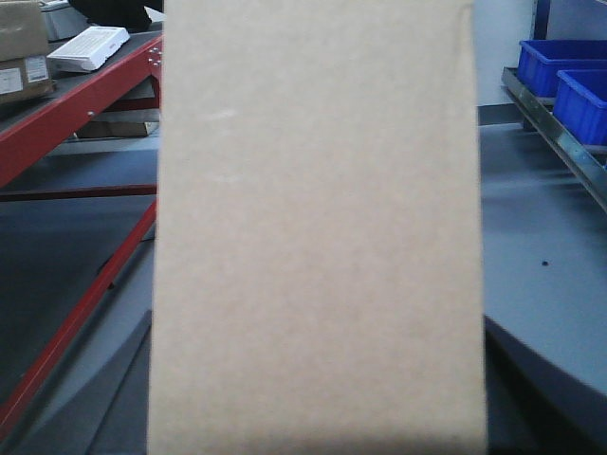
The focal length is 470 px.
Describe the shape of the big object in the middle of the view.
It looks like a tall, upright rectangle.
What distance is there between the cardboard box @ (x=318, y=218) and pixel (x=283, y=350) in cm?
2.0 cm
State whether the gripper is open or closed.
Can't tell; no jaws clearly visible
Range to the cardboard box @ (x=318, y=218) in cm?
7.0 cm
What's the depth to pixel (x=283, y=350) in cm?
6.9 cm
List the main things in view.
There is a large plain tan object, a red-framed bench with boxes on it, blue bins on a metal rack, and a grey floor.
Pixel (x=569, y=418) — depth in cm?
6.5 cm
